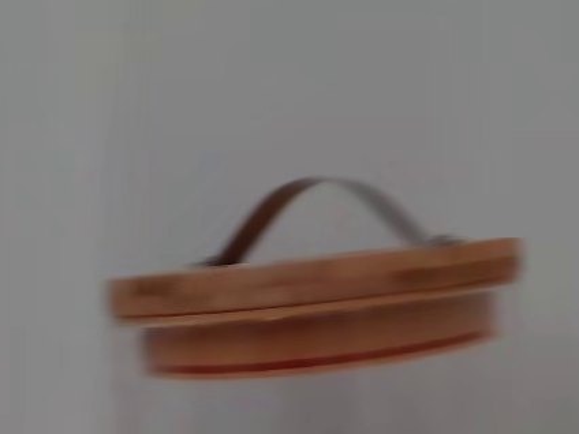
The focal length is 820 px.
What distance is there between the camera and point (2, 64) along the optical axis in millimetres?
565

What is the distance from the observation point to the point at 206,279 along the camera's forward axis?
0.249 m

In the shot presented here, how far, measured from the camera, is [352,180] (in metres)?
0.442

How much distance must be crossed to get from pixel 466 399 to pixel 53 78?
327mm

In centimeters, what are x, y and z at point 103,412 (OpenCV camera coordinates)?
(-11.7, 12.4, 53.5)

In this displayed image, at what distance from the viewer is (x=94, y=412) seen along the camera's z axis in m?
0.539

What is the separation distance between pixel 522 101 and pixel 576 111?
27 mm

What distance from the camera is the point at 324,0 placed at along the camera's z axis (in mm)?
454

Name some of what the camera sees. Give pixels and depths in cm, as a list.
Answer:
- lid (317, 305): 24.2 cm

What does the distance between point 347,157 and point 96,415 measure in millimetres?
240

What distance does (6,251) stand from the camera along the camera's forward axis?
56.7 centimetres

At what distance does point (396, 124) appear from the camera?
431mm

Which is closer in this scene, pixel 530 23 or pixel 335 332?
pixel 335 332

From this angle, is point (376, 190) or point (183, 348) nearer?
point (183, 348)

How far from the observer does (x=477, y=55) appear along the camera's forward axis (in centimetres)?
41.1

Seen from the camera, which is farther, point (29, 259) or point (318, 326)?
point (29, 259)

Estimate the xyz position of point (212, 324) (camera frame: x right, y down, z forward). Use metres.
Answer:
(-0.023, 0.032, 0.250)

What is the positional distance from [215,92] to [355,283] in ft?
0.872
